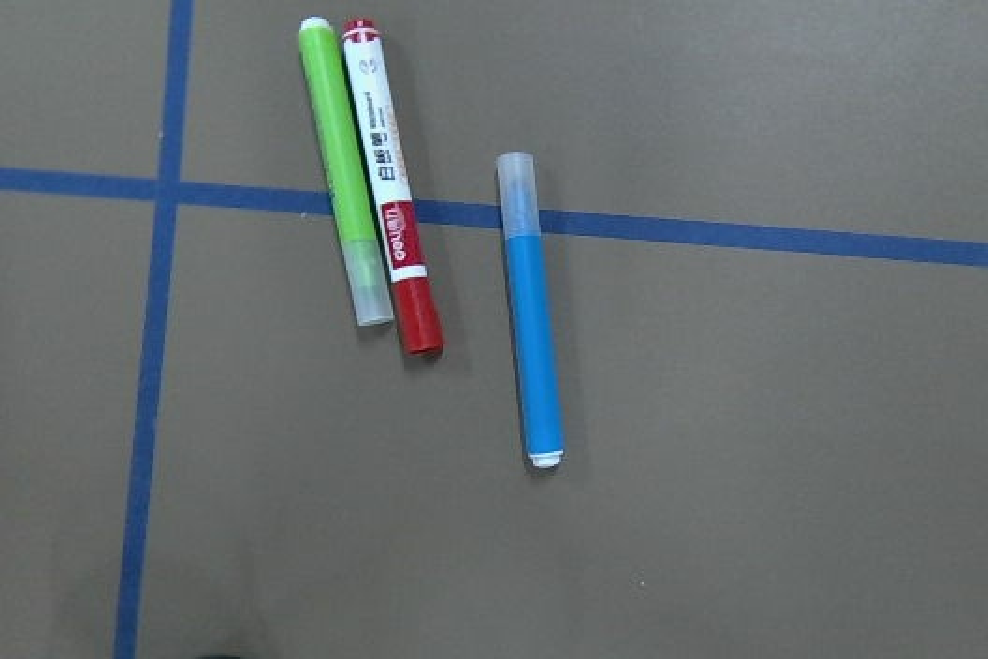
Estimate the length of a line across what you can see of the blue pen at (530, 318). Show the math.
Real span ≈ 13.4 cm
Edges: (513, 152), (546, 466)
Apparent span = √((546 − 513)² + (466 − 152)²) = 316 px
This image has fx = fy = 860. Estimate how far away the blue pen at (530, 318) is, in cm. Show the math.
Depth = focal length × real span ÷ apparent span = 860 × 13.4 ÷ 316 = 36.5 cm
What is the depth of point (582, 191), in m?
0.375
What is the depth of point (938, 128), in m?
0.367
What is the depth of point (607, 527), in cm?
37.5
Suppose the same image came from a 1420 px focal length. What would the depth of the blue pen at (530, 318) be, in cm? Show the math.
Depth = focal length × real span ÷ apparent span = 1420 × 13.4 ÷ 316 = 60.2 cm
